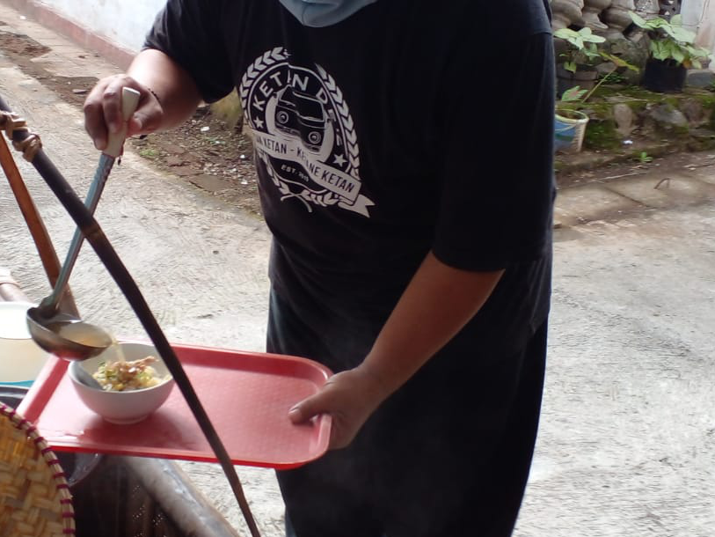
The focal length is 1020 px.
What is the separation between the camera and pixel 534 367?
1648 mm

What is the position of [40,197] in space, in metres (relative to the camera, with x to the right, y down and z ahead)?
(-1.31, -0.29, 4.09)

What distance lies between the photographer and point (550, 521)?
2629 millimetres

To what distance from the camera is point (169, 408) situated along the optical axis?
147cm

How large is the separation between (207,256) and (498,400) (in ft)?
7.73

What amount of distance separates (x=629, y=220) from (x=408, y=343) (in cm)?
344

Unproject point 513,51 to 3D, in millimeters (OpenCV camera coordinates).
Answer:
(192, -270, 1280)

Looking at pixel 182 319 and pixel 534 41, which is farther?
pixel 182 319

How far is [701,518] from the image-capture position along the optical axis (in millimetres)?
2717

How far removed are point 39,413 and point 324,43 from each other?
0.68 m

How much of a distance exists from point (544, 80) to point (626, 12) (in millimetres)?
4768

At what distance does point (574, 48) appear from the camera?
17.9 feet

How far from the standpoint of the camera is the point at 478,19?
128 centimetres

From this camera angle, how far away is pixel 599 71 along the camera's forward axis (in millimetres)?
5599

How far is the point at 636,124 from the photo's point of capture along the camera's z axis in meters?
5.50

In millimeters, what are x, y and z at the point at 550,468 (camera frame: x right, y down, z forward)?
(510, 534, 2829)

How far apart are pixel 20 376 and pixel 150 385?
15.4 inches

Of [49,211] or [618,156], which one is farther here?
[618,156]

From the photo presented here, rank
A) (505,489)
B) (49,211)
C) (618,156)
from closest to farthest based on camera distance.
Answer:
(505,489), (49,211), (618,156)

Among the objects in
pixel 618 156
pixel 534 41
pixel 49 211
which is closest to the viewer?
pixel 534 41

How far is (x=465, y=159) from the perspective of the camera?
1.32 meters

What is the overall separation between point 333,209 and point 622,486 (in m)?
1.60

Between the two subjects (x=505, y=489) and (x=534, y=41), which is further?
(x=505, y=489)
